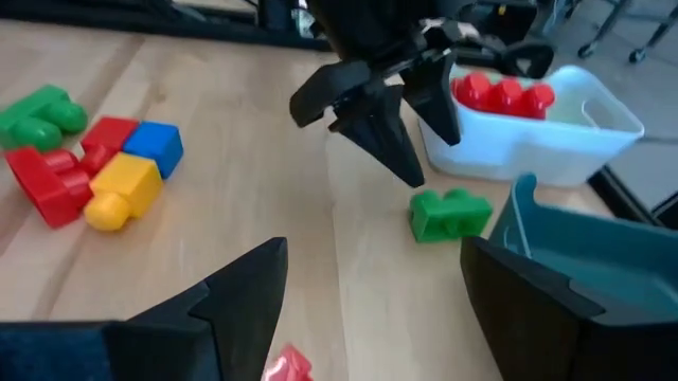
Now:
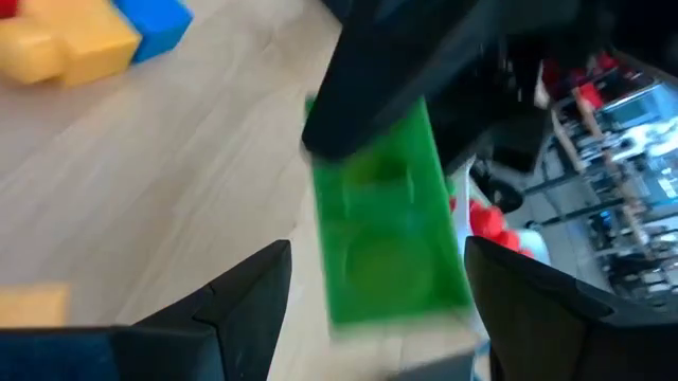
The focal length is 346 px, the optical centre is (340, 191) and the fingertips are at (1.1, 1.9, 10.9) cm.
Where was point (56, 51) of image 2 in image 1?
[122, 199]
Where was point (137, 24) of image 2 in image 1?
[147, 155]
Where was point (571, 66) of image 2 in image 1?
out of view
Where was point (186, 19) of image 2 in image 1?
[174, 130]
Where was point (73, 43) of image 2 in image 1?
[124, 190]
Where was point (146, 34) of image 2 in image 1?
[156, 156]
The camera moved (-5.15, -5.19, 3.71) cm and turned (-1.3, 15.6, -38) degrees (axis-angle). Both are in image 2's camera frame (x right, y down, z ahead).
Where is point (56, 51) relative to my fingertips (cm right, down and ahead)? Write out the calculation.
Same point in image 1: (122, 199)
Lens distortion: small
With the camera's turn undone = (122, 199) rotated by (1.3, -15.6, 38) degrees = (24, -12)
Shift in y = -12 - 51 = -63 px
Pixels from centre = -12 - 191 = -203 px
Depth = (focal length * move down - pixels from centre * move ahead) / shift = (346 * (-5.19) - (-203) * 3.71) / (-63) = (-1795.74 - (-753.13)) / (-63) = -1042.61 / (-63) = 16.5 cm
Right of the camera ≈ -13.7 cm
Down from the camera ≈ -6.7 cm
Offset = (right, down, depth) - fingertips = (-13.7, -6.7, 16.5) - (1.1, 1.9, 10.9) = (-14.8, -8.6, 5.6) cm
Would closing now pinch that exact spot? no
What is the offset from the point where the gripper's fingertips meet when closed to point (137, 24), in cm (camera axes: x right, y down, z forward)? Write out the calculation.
Same point in image 1: (147, 155)
Lens distortion: small
With the camera's turn undone = (147, 155) rotated by (1.3, -15.6, 38) degrees = (90, -29)
Shift in y = -29 - 24 = -53 px
Pixels from centre = -29 - 191 = -220 px
Depth = (focal length * move down - pixels from centre * move ahead) / shift = (346 * (-5.19) - (-220) * 3.71) / (-53) = (-1795.74 - (-816.2)) / (-53) = -979.54 / (-53) = 18.5 cm
Right of the camera ≈ -11.0 cm
Down from the camera ≈ -9.1 cm
Offset = (right, down, depth) - fingertips = (-11.0, -9.1, 18.5) - (1.1, 1.9, 10.9) = (-12.1, -11.0, 7.6) cm
Would closing now pinch that exact spot? no
